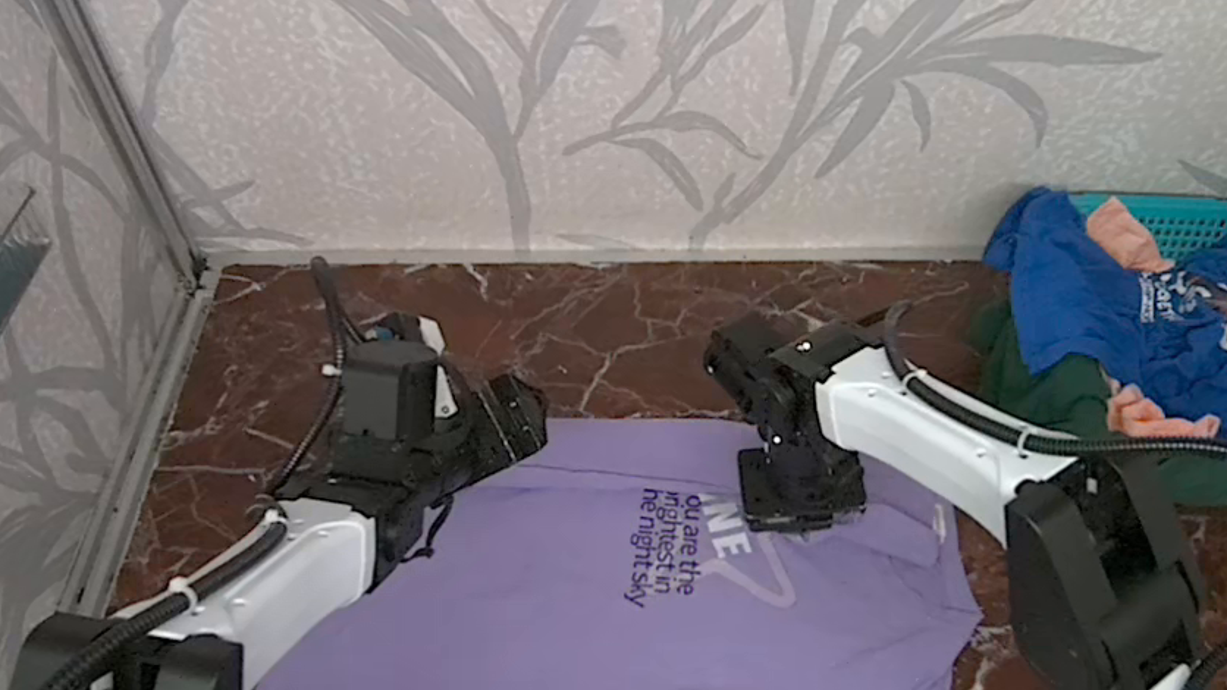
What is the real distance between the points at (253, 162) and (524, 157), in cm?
29.6
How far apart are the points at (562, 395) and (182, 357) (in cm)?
42.9
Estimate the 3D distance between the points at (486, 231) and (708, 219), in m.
0.26
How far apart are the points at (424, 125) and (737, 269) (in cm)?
38.1
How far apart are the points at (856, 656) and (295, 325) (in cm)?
68.7
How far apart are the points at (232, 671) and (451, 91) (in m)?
0.76
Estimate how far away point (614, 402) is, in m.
1.11
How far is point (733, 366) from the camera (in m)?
0.85
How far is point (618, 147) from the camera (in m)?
1.18
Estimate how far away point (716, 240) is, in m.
1.28
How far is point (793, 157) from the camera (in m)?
1.19
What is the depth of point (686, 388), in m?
1.13
